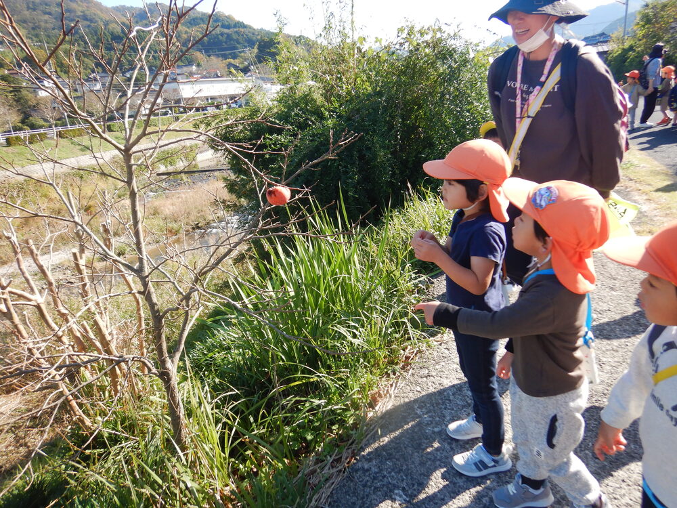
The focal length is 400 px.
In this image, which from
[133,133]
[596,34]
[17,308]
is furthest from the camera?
[596,34]

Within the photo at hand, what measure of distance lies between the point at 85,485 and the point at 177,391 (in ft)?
3.18

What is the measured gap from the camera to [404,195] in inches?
241

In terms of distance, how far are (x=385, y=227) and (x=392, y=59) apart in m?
3.67

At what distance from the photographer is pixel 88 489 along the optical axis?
85.8 inches

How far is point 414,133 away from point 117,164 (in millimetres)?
4674

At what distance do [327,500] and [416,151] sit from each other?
5096 mm

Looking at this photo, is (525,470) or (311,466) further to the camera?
(311,466)

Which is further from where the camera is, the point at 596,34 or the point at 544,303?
the point at 596,34

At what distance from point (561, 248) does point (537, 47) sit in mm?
1439

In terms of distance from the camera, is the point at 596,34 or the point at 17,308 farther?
the point at 596,34

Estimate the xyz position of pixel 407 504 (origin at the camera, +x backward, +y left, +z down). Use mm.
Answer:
(-1862, -320, 1153)

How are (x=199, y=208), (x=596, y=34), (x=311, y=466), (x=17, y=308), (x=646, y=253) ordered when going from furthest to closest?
(x=596, y=34), (x=199, y=208), (x=17, y=308), (x=311, y=466), (x=646, y=253)

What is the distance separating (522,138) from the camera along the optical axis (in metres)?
2.30

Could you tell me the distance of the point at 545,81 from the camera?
221cm

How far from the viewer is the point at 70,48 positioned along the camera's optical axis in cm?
165

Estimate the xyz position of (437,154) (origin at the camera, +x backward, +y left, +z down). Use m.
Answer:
(-5.84, -1.43, -1.44)

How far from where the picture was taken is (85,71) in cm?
238

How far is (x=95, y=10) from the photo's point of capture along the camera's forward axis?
12.5 m

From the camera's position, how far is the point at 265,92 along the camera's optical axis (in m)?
6.78

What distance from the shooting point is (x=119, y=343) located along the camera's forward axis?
3295mm

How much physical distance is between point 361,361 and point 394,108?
447cm

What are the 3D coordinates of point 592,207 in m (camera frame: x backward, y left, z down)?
(-1.32, -0.83, -0.15)
